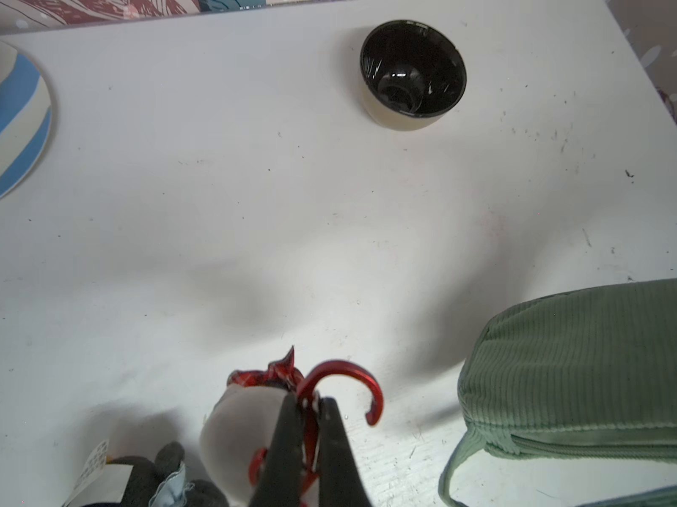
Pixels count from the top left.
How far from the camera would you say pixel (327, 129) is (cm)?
Roughly 32.8 centimeters.
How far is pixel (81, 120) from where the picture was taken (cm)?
Roughly 27.1 centimeters.
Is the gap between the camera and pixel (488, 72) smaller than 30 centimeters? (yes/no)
No.
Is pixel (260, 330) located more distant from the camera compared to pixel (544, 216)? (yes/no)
No.
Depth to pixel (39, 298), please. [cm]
Roughly 23.0 centimeters.
